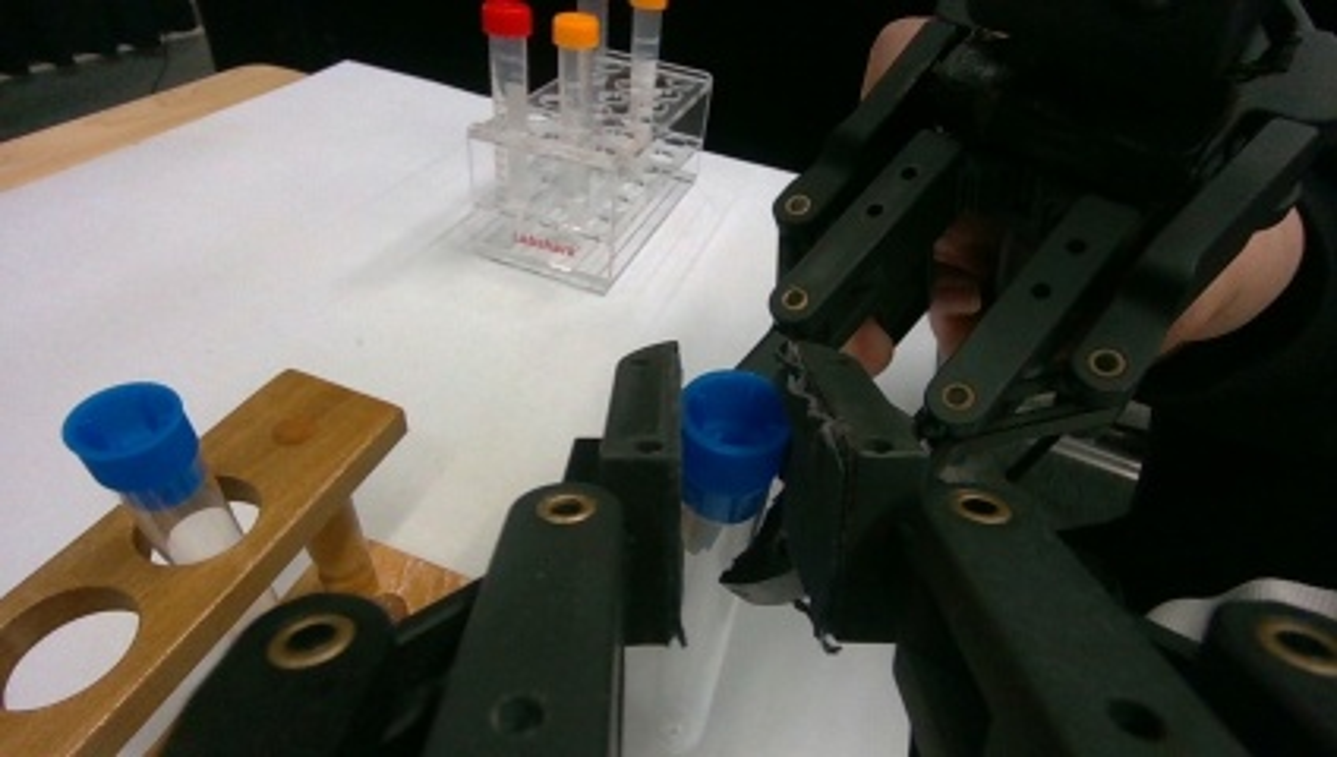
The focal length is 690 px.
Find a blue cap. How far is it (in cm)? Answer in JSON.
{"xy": [736, 424], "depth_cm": 9.2}
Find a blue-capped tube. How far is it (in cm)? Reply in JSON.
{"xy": [127, 433], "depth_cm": 11.4}
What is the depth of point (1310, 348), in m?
0.19
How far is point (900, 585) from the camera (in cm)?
7.2
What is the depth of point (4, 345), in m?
0.29
